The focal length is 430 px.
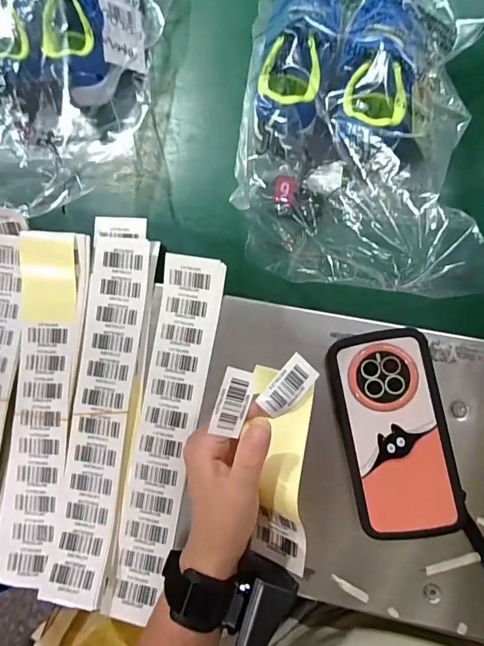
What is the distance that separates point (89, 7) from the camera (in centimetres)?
39.5

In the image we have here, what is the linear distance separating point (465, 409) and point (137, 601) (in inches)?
12.89

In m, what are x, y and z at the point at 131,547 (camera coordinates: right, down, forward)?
(-0.098, 0.200, 0.382)

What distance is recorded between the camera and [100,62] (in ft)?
1.340

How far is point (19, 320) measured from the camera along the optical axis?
0.409 m

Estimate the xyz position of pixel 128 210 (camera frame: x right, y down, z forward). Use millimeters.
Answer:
(-116, -115, 440)

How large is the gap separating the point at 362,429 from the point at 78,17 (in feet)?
1.468

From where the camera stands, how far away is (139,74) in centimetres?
44.7

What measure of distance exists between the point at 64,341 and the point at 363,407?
27.7 centimetres

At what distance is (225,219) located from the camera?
1.405 feet

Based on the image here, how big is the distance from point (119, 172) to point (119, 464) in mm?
281

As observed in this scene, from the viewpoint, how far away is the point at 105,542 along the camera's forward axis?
1.240ft

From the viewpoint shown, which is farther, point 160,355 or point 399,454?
point 160,355

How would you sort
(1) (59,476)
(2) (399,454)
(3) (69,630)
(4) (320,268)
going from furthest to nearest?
(3) (69,630)
(1) (59,476)
(2) (399,454)
(4) (320,268)

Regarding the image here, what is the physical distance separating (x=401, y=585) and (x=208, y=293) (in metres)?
0.345

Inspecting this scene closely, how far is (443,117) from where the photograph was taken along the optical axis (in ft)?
1.215

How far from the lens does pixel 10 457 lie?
0.400 m

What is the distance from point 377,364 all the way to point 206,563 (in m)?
0.203

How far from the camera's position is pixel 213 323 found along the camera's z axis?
1.287 ft

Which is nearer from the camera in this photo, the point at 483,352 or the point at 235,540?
the point at 235,540

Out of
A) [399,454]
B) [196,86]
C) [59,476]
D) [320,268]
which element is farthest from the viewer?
[196,86]

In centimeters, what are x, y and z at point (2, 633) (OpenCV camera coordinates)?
(-62.4, 80.8, 112.0)

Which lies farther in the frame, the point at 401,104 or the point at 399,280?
the point at 401,104
